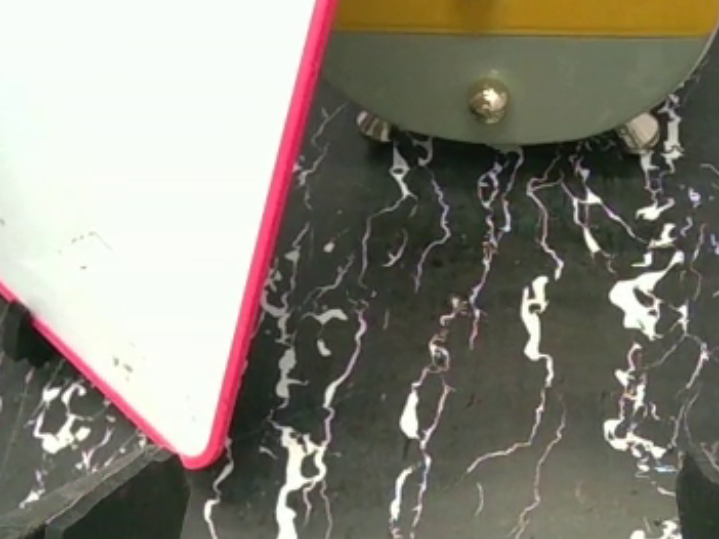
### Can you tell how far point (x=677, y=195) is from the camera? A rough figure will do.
48 centimetres

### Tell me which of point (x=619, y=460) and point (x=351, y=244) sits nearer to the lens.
point (x=619, y=460)

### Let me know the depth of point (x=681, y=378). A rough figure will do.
41 centimetres

